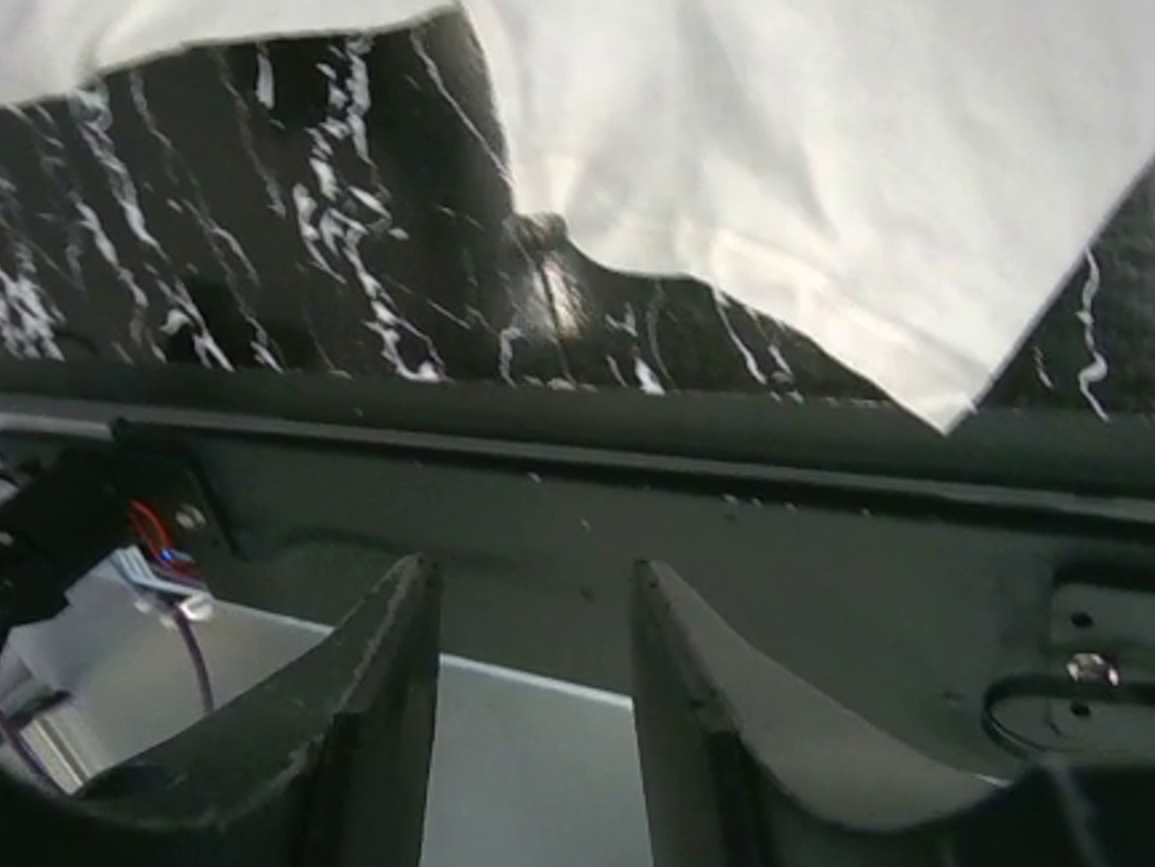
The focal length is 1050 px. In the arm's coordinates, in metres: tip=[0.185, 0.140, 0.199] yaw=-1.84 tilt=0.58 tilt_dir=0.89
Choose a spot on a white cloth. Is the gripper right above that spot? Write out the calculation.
White cloth: pixel (838, 57)
Where the gripper would land: (895, 152)
Gap right in the image ≈ -0.018 m
Gap up in the image ≈ 0.023 m
Image right, in the arm's axes = (cos(yaw), sin(yaw)) = (cos(-1.84), sin(-1.84)) = (-0.266, -0.964)
Image up, in the arm's axes = (-sin(yaw), cos(yaw)) = (0.964, -0.266)
Move = gap right · image right + gap up · image up = -0.018 · (-0.266, -0.964) + 0.023 · (0.964, -0.266) = (0.027, 0.011) m
Goal = tip + move = (0.185, 0.140) + (0.027, 0.011) = (0.212, 0.151) m
Distance to move = √(0.027² + 0.011²) = 0.029 m
Lined up (within 0.02 m)? 0.029 ≥ 0.02, so no
